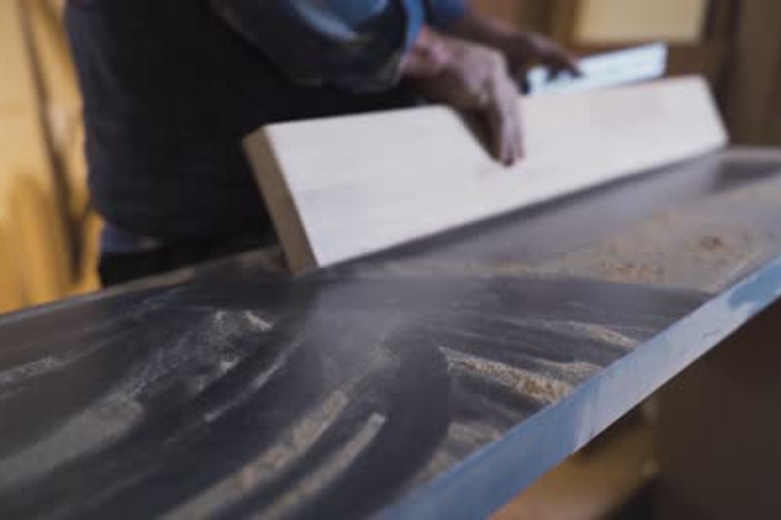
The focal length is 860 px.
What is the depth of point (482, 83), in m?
1.043
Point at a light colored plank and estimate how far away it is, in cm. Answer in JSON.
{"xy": [456, 172], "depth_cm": 103.8}
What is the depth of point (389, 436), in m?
0.605
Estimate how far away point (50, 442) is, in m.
0.610
